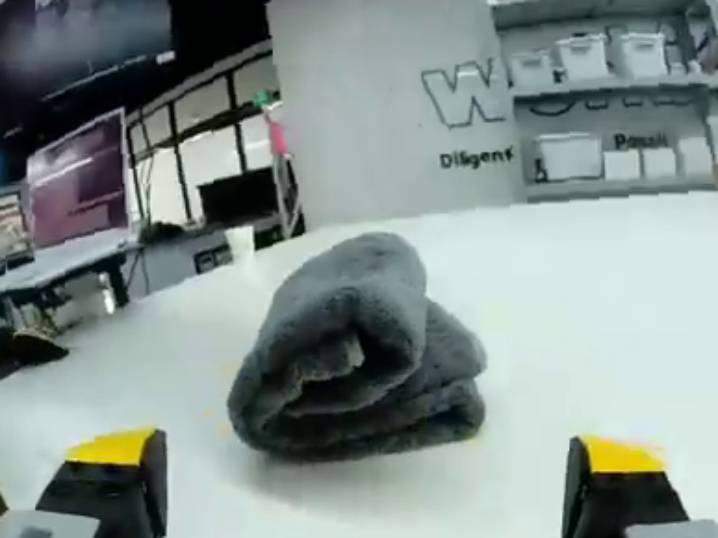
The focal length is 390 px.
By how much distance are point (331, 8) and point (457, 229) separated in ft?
8.822

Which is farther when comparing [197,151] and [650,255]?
[197,151]

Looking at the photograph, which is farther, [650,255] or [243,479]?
[650,255]

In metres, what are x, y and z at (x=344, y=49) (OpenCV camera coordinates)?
(-0.110, -1.704, 2.704)

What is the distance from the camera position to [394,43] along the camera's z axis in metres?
2.591

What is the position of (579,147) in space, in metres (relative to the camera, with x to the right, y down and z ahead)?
(1.325, -0.718, 2.003)

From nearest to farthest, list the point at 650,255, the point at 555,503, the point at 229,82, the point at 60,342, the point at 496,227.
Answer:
the point at 555,503, the point at 650,255, the point at 60,342, the point at 496,227, the point at 229,82

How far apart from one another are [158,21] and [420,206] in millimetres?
2490

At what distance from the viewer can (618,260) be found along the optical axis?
1.450 feet

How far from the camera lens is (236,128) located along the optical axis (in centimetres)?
381.7

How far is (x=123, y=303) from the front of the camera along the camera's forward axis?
2.418ft

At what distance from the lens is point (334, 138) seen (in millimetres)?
2922

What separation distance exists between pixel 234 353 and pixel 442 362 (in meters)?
0.254

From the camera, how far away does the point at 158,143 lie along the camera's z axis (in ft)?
14.067

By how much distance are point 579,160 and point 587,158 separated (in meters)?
0.051

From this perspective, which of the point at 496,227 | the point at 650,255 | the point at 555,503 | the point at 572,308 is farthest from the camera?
the point at 496,227

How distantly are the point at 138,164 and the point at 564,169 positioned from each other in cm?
491.3

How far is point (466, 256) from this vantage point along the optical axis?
2.031 feet

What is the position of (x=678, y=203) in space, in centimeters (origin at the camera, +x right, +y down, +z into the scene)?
(78.9, -15.6, 72.2)

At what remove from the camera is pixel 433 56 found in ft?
8.319

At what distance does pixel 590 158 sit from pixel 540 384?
7.521 feet

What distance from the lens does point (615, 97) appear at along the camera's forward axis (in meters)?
2.104
